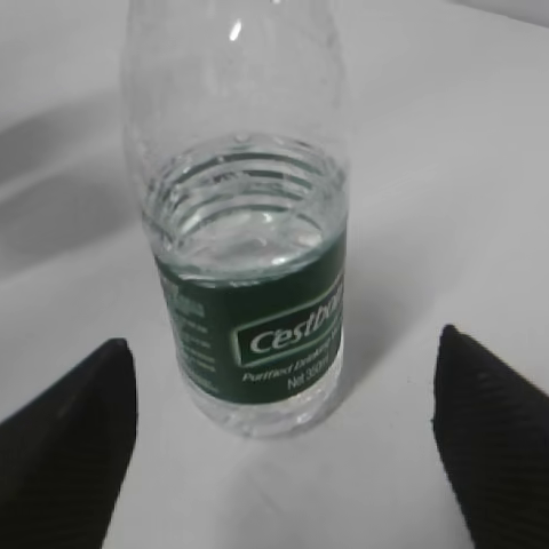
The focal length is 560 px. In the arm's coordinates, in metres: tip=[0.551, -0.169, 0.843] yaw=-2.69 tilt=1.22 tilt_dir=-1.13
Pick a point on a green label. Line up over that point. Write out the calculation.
Green label: pixel (256, 343)
Going straight down, the gripper lands at: (275, 512)
Error right in the image ≈ -0.007 m
Error up in the image ≈ 0.023 m
Image right, in the arm's axes = (cos(yaw), sin(yaw)) = (cos(-2.69), sin(-2.69)) = (-0.900, -0.436)
Image up, in the arm's axes = (-sin(yaw), cos(yaw)) = (0.436, -0.900)
Move = error right × image right + error up × image up = -0.007 × (-0.900, -0.436) + 0.023 × (0.436, -0.900) = (0.016, -0.018) m
New position = tip + move = (0.551, -0.169) + (0.016, -0.018) = (0.567, -0.187) m
Distance to move = √(0.016² + (-0.018)²) = 0.024 m
Lined up already (within 0.02 m)? 0.024 ≥ 0.02, so no
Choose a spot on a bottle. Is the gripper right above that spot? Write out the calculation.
Bottle: pixel (233, 82)
Going straight down, the gripper lands at: (275, 512)
Error right in the image ≈ -0.027 m
Error up in the image ≈ 0.303 m
Image right, in the arm's axes = (cos(yaw), sin(yaw)) = (cos(-2.69), sin(-2.69)) = (-0.900, -0.436)
Image up, in the arm's axes = (-sin(yaw), cos(yaw)) = (0.436, -0.900)
Move = error right × image right + error up × image up = -0.027 × (-0.900, -0.436) + 0.303 × (0.436, -0.900) = (0.156, -0.261) m
New position = tip + move = (0.551, -0.169) + (0.156, -0.261) = (0.707, -0.430) m
Distance to move = √(0.156² + (-0.261)²) = 0.304 m
Lined up (within 0.02 m)? 0.304 ≥ 0.02, so no
